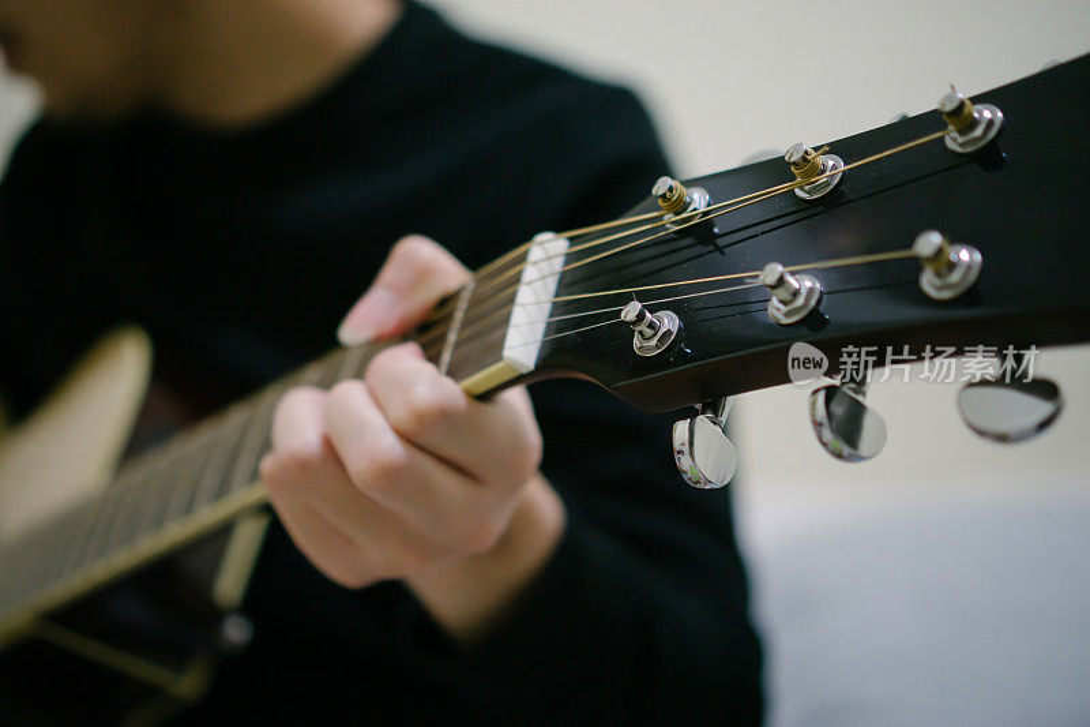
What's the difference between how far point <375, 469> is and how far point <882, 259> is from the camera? 6.9 cm.
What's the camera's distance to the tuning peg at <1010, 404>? 21.4 cm.
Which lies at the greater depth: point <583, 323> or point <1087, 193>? Point <583, 323>.
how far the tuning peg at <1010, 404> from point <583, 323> 12.4 cm.
